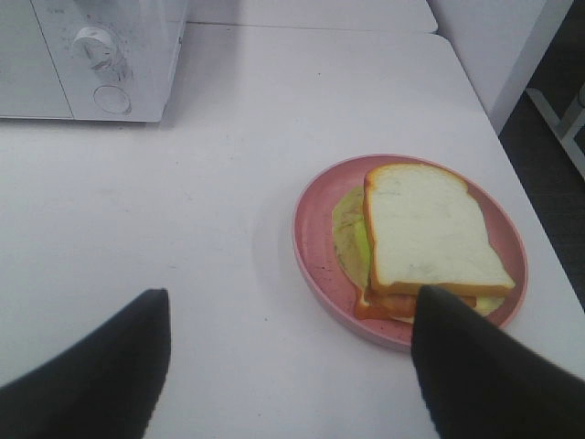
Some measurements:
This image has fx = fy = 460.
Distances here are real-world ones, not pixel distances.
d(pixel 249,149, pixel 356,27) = 0.315 m
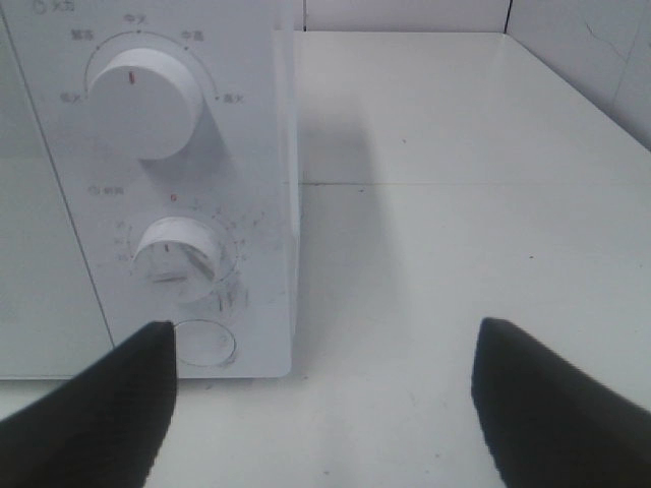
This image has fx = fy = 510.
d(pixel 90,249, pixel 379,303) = 0.203 m
